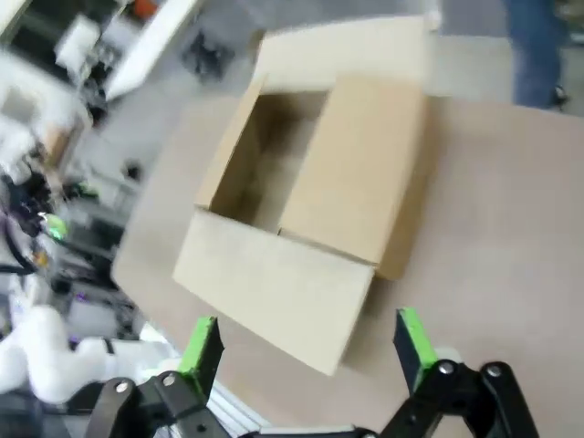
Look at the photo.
<question>Say the depth of the spot at <447, 28>. Use m.</question>
<answer>1.47</answer>
<question>The spot at <117, 321> is how far from the camera (m)?</question>
<answer>2.10</answer>
<question>I want to know how far the spot at <494, 191> is from the camera. Use m.</question>
<answer>0.39</answer>
<question>Distance of the spot at <303, 248> from camera < 0.6 meters? Write 1 for yes and 0 for no.</question>
<answer>1</answer>
